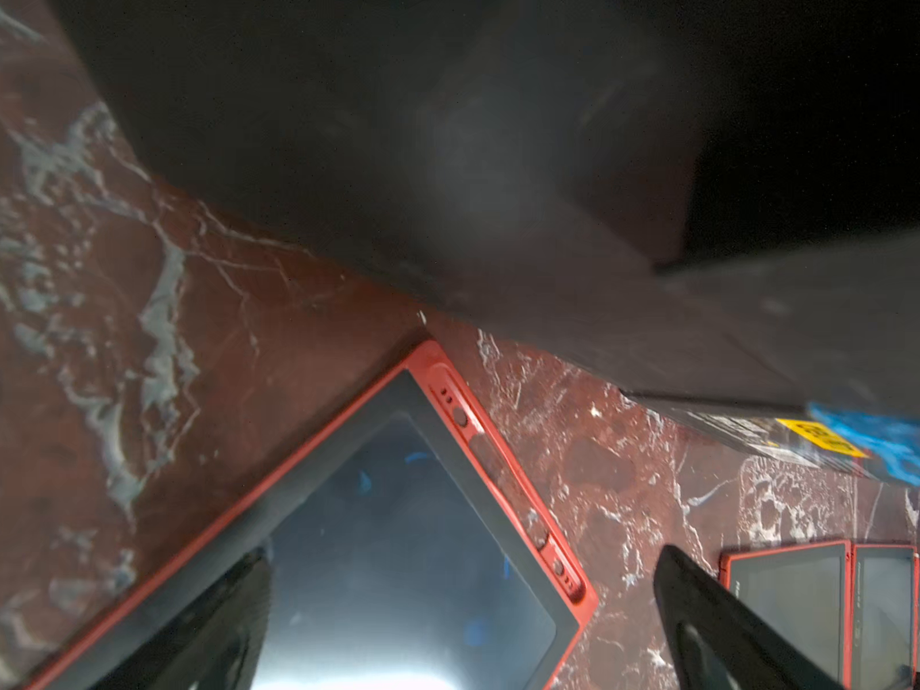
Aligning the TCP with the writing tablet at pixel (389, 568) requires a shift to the left.
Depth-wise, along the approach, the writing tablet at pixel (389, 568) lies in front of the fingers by 1 inch.
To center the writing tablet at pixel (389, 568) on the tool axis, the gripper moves 2.5 cm left and 3.5 cm down.
